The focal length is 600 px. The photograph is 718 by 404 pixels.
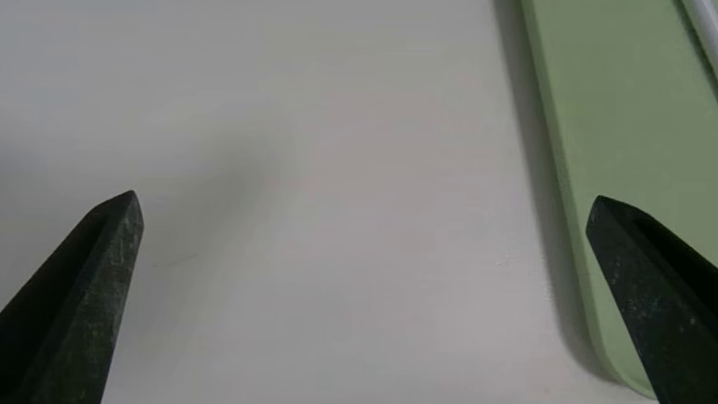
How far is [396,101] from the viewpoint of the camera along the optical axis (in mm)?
238

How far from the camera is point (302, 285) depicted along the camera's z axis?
0.736 ft

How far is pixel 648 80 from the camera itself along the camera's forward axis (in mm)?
262

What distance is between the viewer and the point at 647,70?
0.262 metres

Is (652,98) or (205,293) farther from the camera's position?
(652,98)

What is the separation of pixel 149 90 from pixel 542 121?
155 mm

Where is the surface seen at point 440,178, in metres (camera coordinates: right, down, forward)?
(0.031, -0.009, 0.240)

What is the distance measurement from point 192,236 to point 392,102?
9.2 cm

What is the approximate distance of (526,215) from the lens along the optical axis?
24.7cm

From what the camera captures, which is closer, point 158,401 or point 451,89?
point 158,401

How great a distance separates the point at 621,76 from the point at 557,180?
5.2 centimetres

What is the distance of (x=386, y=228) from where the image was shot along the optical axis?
23.3 cm

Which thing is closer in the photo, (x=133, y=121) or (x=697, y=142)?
(x=133, y=121)

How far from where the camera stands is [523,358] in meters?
0.242

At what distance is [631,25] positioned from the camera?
0.262 meters

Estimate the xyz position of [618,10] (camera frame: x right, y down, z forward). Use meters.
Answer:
(0.107, -0.079, 0.261)

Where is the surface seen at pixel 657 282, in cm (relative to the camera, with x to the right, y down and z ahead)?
(4.8, 1.3, 10.0)

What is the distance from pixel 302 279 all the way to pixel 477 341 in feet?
0.242

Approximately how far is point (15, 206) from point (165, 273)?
57 mm

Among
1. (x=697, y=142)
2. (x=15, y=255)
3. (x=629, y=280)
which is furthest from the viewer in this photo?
(x=697, y=142)

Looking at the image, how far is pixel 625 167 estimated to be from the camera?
0.257m

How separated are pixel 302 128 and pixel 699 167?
17.0 centimetres

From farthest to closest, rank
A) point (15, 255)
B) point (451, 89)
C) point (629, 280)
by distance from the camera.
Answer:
1. point (451, 89)
2. point (15, 255)
3. point (629, 280)
